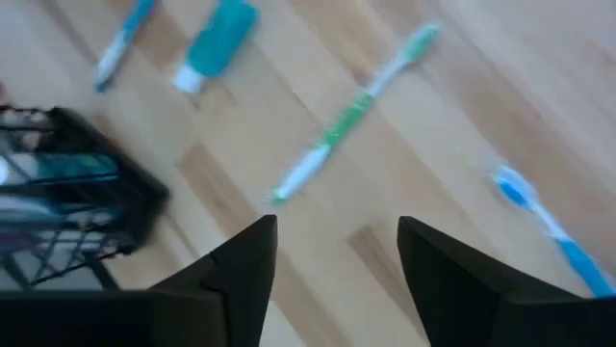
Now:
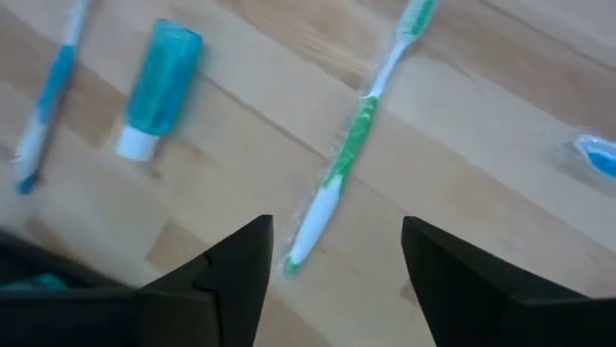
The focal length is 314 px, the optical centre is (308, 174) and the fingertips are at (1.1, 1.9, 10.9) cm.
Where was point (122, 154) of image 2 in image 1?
[177, 83]
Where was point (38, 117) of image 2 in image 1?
[122, 36]
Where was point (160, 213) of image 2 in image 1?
[192, 134]
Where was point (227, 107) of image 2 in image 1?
[262, 70]
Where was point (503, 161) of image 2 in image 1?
[445, 169]
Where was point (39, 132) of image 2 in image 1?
[120, 48]
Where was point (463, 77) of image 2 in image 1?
[438, 98]
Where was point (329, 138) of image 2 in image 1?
[329, 115]
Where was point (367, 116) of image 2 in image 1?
[361, 108]
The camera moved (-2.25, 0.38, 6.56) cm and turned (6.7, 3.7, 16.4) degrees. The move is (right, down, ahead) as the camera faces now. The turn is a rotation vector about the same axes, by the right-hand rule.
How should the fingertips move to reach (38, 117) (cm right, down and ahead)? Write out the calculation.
In image 1: (122, 36)
Lens distortion: small
Corrected for the turn = (122, 36) rotated by (-6.7, -3.7, -16.4) degrees = (74, 133)
Disparity in x = 74 − 38 = 36 px
Pixels from centre = 74 − 308 = -234 px
Depth = (focal length × move right − pixels from centre × move ahead) / disparity = (314 × (-2.25) − (-234) × 6.56) / 36 = (-706.5 − (-1535.04)) / 36 = 828.54 / 36 = 23.0 cm
Right of the camera ≈ -20.0 cm
Down from the camera ≈ -4.3 cm
Offset = (right, down, depth) − fingertips = (-20.0, -4.3, 23.0) − (1.1, 1.9, 10.9) = (-21.1, -6.2, 12.1) cm
Between the fingers? no
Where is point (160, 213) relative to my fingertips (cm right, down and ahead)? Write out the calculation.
In image 1: (192, 134)
Lens distortion: small
Corrected for the turn = (192, 134) rotated by (-6.7, -3.7, -16.4) degrees = (167, 208)
Disparity in x = 167 − 160 = 7 px, too small to triangulate
Depth by eye ≈ 22.1 cm
Right of the camera = (x − centre x) × depth / focal length = (160 − 308) × 22.1 / 314 = -10.4 cm
Down from the camera = (y − centre y) × depth / focal length = (213 − 174) × 22.1 / 314 = 2.7 cm
Offset = (right, down, depth) − fingertips = (-10.4, 2.7, 22.1) − (1.1, 1.9, 10.9) = (-11.5, 0.8, 11.2) cm
Between the fingers? no
